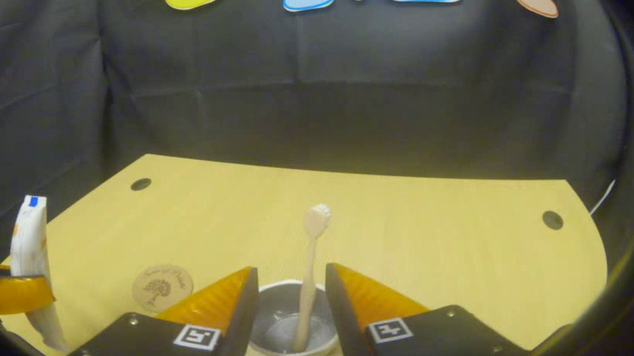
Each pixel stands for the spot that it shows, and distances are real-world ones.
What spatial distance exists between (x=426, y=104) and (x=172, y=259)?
20.61 inches

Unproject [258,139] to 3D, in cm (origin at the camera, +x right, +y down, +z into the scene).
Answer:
(-14.1, -10.6, 58.4)

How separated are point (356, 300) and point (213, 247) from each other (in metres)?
0.286

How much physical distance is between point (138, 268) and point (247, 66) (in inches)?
19.84

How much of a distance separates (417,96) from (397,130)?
8.9 centimetres

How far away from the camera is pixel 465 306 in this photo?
21.8 cm

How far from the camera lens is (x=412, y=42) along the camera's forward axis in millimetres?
365

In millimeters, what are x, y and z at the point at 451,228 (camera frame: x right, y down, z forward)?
(210, 92, 339)

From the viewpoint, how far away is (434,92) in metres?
0.405

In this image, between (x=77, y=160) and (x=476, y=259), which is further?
(x=77, y=160)

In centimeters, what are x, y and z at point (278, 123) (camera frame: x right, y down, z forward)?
(-8.5, -14.0, 54.3)

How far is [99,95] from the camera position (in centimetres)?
55.6

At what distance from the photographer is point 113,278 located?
24.5 centimetres

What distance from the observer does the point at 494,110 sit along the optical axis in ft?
1.246

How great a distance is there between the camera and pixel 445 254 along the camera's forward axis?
298mm

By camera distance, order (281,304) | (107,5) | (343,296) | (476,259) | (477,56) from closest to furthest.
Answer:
(343,296) < (281,304) < (476,259) < (477,56) < (107,5)

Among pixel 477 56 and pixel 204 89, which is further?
pixel 204 89

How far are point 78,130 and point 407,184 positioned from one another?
1073 millimetres

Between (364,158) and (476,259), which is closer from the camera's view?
(476,259)

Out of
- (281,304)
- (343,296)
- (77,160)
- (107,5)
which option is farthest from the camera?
(77,160)

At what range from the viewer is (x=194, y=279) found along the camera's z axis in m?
0.276

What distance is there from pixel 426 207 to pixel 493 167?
0.219 meters

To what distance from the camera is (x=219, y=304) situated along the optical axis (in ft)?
0.318
